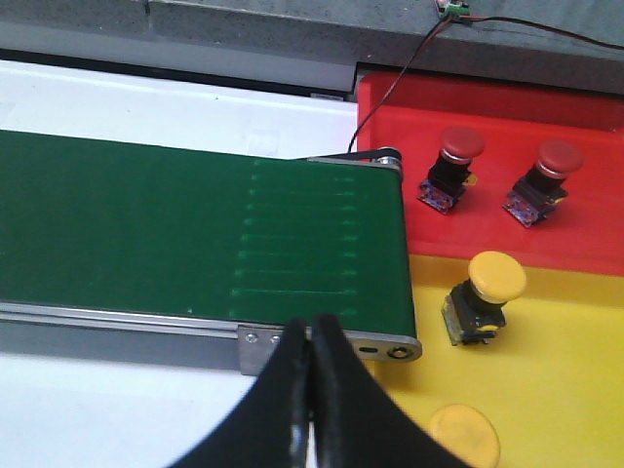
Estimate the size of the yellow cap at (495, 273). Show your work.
Physical size ≈ 3.6 cm
Edges: (487, 251), (507, 300)
Size in pixels = √((507 - 487)² + (300 - 251)²) = 53 px
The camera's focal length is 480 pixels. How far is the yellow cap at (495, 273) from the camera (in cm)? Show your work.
Depth = focal length · physical size / size in pixels = 480 · 3.6 / 53 = 32.6 cm
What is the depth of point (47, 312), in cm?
29.1
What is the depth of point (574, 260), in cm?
38.9
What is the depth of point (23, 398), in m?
0.320
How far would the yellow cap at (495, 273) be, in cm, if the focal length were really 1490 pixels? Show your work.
Depth = focal length · physical size / size in pixels = 1490 · 3.6 / 53 = 101.2 cm
